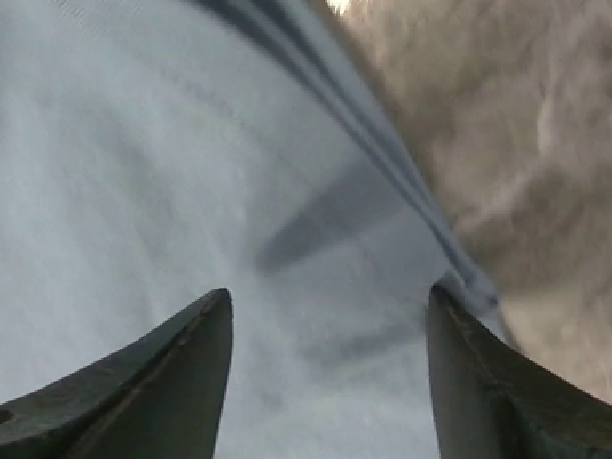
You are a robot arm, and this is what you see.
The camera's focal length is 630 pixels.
### What's the distance to the point at column 85, row 32 from the camera position? Answer in inches. A rough figure will do. Answer in JSON.
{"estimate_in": 6}

### How much is the distance from the point at column 463, row 55 to the point at column 85, row 32? Answer in inches. A rough figure will do. Answer in JSON.
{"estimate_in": 3}

### Next: the point at column 386, row 227 or the point at column 463, row 55, which is closer to the camera? Answer in JSON.
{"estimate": "point at column 463, row 55"}

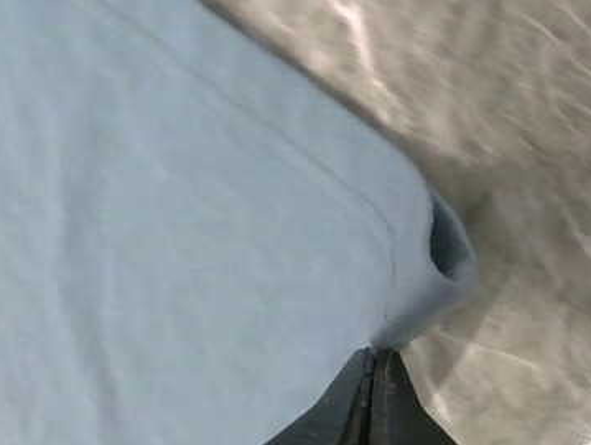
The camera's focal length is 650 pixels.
### What's the distance to the point at column 435, row 371 from the camera position? Answer in inches. A rough figure will do. Answer in JSON.
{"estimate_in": 7}

### How much is the distance from the point at column 484, row 427 to the point at column 349, row 135? Answer in inches. A rough figure will do. Answer in JSON.
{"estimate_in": 3}

### Next: the point at column 349, row 135 or the point at column 130, row 84, which is closer to the camera? Answer in JSON.
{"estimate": "point at column 349, row 135"}

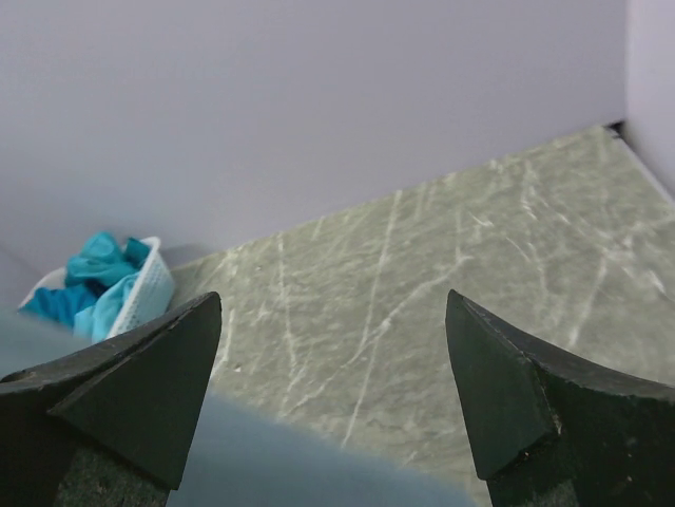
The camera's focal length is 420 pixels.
### What's the distance to the point at column 226, row 262 from the camera position? Answer in inches. A rough figure will do. Answer in JSON.
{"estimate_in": 32}

### How much is the distance from the point at column 512, row 243 to the point at column 557, row 327? Answer in inches. A rough figure will do. Answer in JSON.
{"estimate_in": 5}

### Next: the point at column 630, row 109 or the point at column 138, row 375, which is closer to the camera? Answer in JSON.
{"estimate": "point at column 138, row 375"}

